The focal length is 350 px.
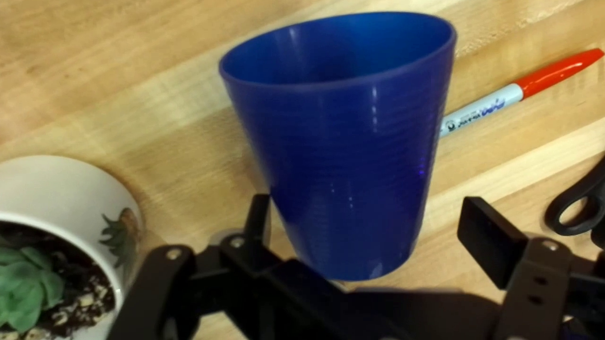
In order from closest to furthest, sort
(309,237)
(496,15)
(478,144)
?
1. (309,237)
2. (496,15)
3. (478,144)

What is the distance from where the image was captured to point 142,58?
15.5 centimetres

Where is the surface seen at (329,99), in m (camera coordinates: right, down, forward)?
(0.007, -0.019, 0.094)

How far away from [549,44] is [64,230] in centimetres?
24.9

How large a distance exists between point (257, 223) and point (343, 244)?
0.03 meters

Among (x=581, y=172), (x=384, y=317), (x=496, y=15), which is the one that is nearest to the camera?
(x=384, y=317)

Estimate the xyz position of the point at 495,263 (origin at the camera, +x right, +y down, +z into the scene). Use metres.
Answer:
(0.074, 0.036, 0.133)

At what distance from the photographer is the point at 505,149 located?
0.709ft

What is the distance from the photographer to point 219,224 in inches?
7.77

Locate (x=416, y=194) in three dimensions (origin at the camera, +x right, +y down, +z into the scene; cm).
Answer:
(4.2, 0.9, 12.8)

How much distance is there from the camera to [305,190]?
12.0cm

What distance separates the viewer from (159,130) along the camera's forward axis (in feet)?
0.55

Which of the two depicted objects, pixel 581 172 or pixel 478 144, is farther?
pixel 581 172

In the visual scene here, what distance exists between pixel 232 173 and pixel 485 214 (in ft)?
0.40

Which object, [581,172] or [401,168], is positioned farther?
[581,172]

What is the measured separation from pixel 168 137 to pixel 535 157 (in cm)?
22.3

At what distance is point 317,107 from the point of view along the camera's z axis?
0.10 metres

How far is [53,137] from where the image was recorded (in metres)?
0.16

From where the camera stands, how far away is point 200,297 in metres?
0.11

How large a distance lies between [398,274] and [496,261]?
0.391 feet

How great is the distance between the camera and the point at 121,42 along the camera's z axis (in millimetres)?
150

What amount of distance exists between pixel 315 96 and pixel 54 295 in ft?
0.42

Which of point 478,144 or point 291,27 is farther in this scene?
point 478,144
